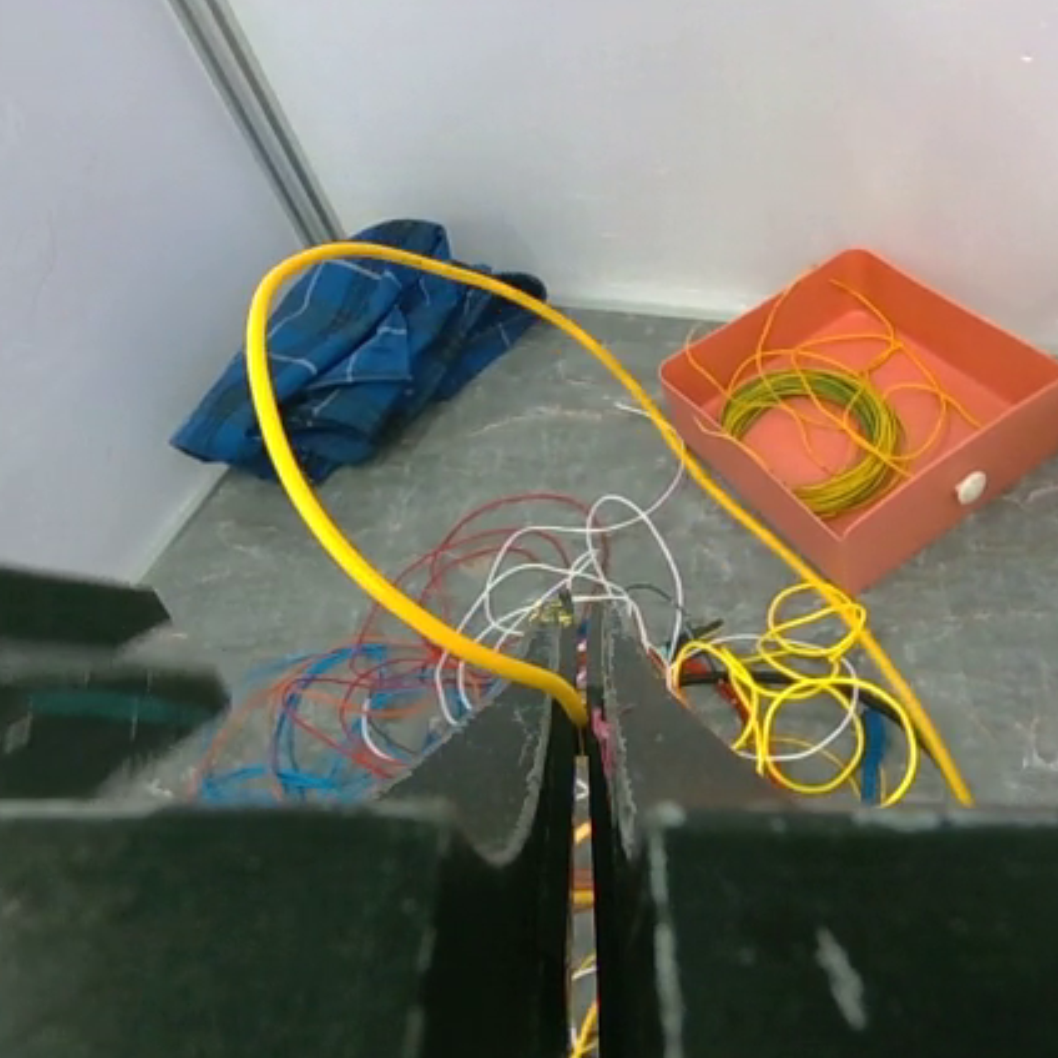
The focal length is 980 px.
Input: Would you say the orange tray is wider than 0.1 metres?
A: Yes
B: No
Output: A
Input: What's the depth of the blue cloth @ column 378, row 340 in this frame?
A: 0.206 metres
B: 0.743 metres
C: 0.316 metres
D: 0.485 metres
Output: B
